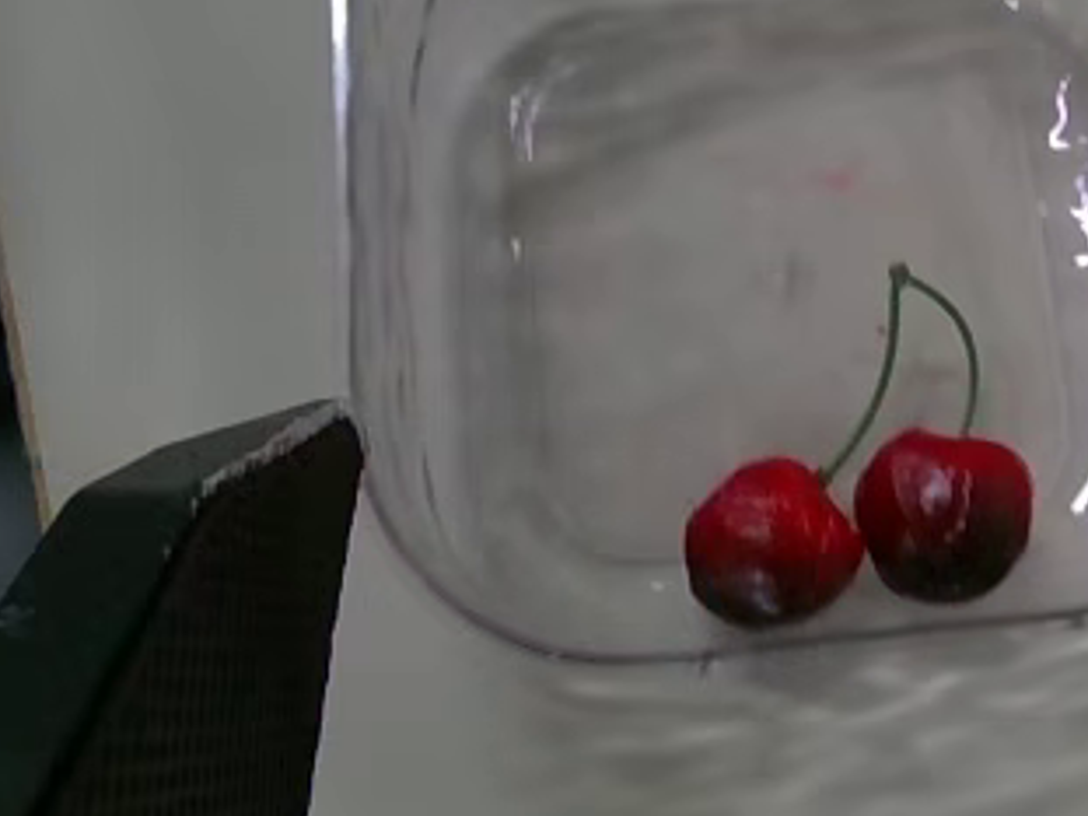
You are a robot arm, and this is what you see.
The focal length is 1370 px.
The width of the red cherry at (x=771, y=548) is 3.0 centimeters.
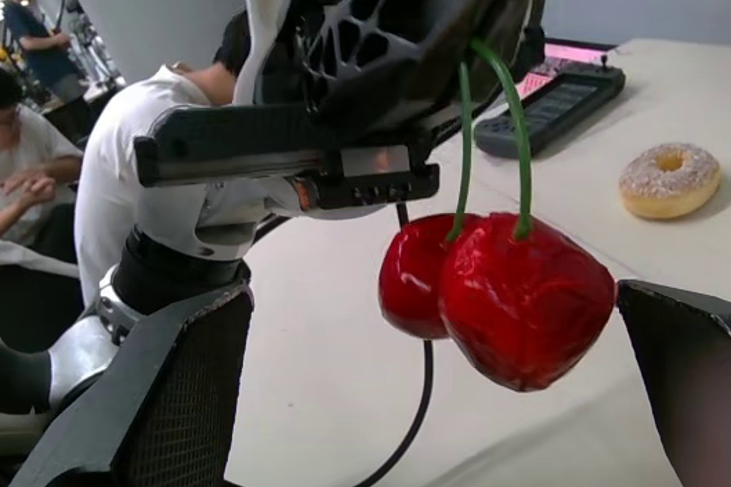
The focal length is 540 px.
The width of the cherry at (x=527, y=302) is 2.5 centimeters.
